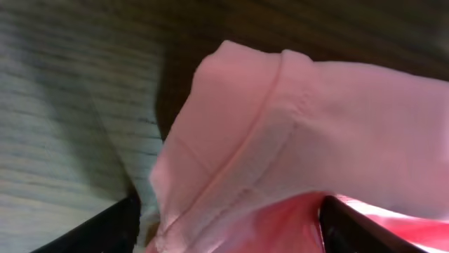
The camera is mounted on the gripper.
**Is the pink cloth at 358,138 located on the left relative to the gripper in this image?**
No

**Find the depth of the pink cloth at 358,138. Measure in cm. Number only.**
7.0

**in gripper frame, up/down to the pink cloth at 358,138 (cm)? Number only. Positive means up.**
3.8

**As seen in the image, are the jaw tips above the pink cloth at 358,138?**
No

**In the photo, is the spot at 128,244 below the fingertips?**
Yes

